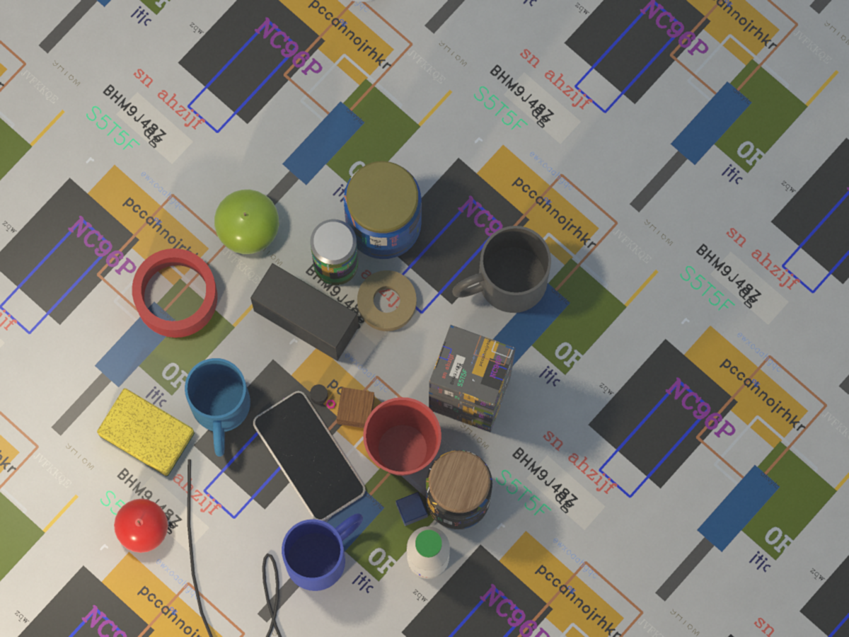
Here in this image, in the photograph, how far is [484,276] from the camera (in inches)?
153.61

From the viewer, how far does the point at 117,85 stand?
13.306 ft

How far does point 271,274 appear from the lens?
3926mm

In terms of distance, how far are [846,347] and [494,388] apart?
47.4 centimetres

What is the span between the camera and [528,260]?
4.013 metres

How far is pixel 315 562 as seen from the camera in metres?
3.947

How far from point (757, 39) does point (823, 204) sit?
0.216 meters

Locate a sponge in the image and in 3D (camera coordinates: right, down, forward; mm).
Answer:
[146,432], at (-324, 132, 3952)

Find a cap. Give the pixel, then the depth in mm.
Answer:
(318, 394), 3966 mm

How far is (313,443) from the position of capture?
156.25 inches

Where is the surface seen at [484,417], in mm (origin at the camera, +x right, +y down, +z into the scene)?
(69, 114, 3891)

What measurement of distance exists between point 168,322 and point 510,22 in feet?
1.811

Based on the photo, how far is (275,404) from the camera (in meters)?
3.978

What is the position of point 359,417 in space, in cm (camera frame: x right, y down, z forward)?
(-7.5, 11.6, 394.4)

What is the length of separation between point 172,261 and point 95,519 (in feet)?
1.036

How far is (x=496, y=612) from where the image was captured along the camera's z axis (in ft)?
12.931
